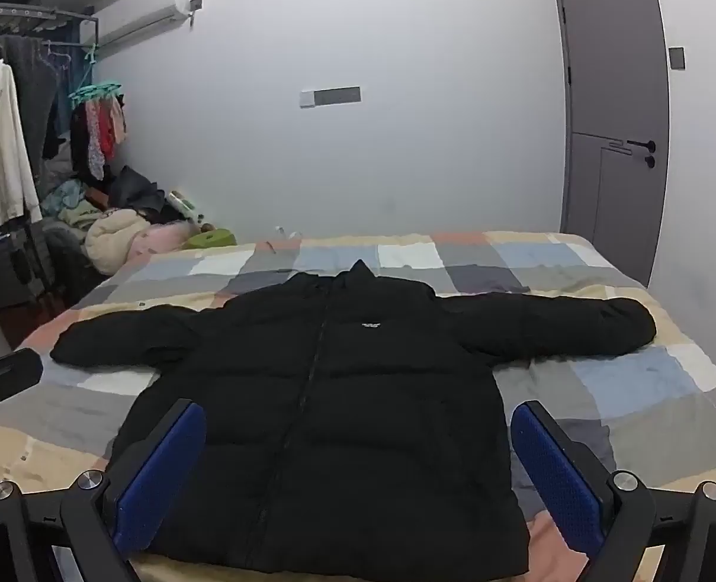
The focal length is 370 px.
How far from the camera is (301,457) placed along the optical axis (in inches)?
15.30

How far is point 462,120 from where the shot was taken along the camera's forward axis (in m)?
1.79

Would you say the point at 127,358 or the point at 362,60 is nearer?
the point at 127,358

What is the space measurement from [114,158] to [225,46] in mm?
1087

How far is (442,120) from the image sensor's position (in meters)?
1.81

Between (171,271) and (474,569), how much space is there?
120.2 cm

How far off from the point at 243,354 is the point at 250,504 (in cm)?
30.4

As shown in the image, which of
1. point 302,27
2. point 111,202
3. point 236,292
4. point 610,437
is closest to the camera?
point 610,437

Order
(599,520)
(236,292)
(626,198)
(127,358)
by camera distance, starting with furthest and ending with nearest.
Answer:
(626,198) → (236,292) → (127,358) → (599,520)

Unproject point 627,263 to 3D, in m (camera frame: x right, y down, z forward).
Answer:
(1.281, -0.138, 1.379)

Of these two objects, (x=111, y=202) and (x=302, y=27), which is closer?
(x=302, y=27)

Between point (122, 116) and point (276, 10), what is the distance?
1.08m

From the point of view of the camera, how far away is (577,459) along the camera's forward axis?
7.9 centimetres

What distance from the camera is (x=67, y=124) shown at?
1522mm

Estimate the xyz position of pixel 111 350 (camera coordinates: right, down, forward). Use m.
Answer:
(-0.508, 0.120, 0.616)

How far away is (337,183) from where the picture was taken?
79.67 inches

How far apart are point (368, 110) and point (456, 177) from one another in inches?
24.52

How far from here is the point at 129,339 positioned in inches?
24.59

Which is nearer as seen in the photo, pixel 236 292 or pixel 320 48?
pixel 236 292

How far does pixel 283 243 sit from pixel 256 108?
1.11m

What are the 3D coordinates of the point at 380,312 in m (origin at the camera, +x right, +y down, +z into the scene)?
(0.043, 0.041, 0.691)

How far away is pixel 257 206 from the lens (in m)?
2.12

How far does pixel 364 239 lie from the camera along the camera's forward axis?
1.20 meters
